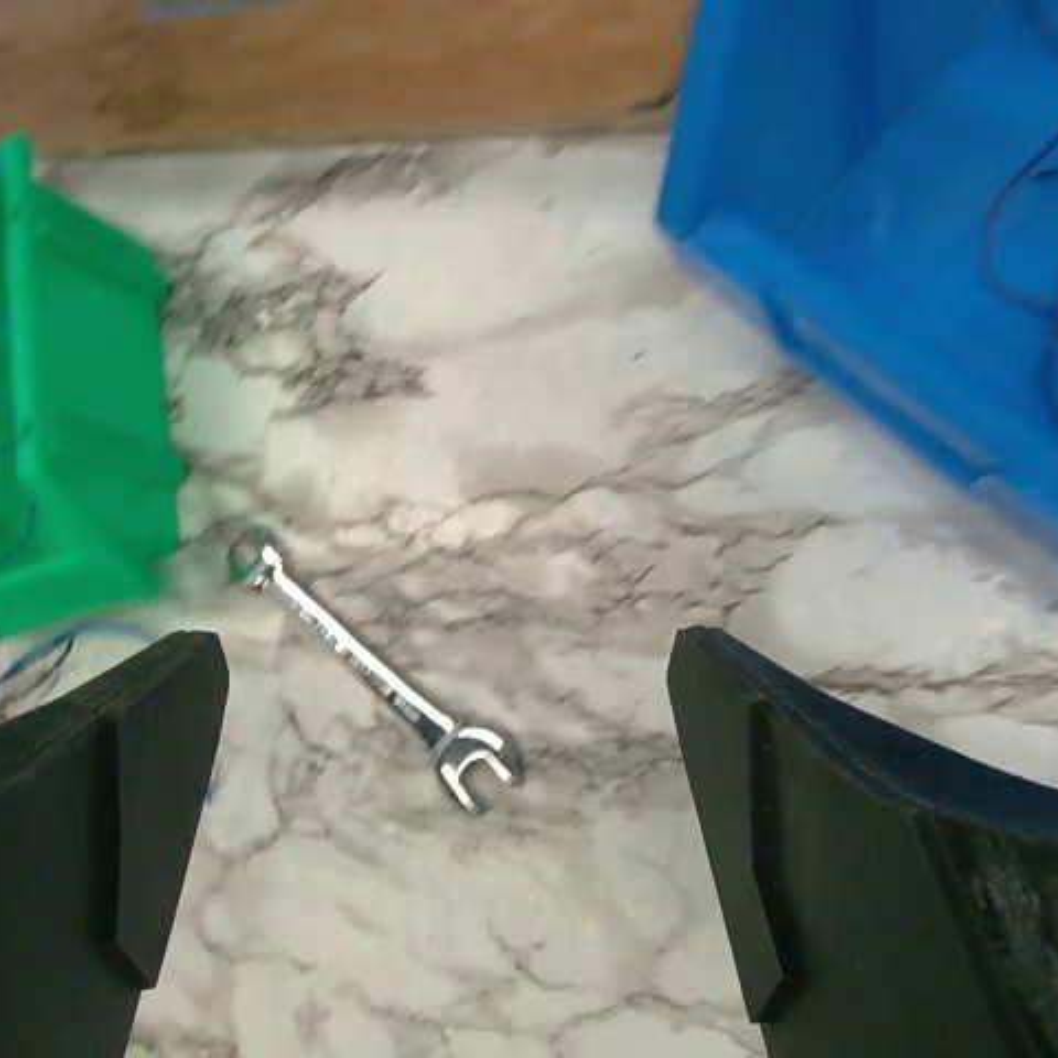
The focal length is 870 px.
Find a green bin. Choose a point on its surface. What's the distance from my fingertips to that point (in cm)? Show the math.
Where the fingertips would meet: at (446, 648), depth ≈ 14.9 cm
Green bin: at (58, 523), depth ≈ 31.1 cm
Forward = object depth - fingertip depth = 31.1 - 14.9 = 16.2 cm
Right of the fingertips ≈ -14.7 cm
Down from the fingertips ≈ -2.3 cm
Straight-line distance = sqrt(forward^2 + right^2 + down^2) = sqrt(16.2^2 + (-14.7)^2 + (-2.3)^2) = 22.0 cm
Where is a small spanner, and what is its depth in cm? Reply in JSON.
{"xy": [459, 743], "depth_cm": 30.0}
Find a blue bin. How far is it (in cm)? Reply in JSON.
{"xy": [851, 133], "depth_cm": 25.4}
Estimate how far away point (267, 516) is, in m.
0.353
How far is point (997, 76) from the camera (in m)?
0.256
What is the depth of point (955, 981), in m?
0.061
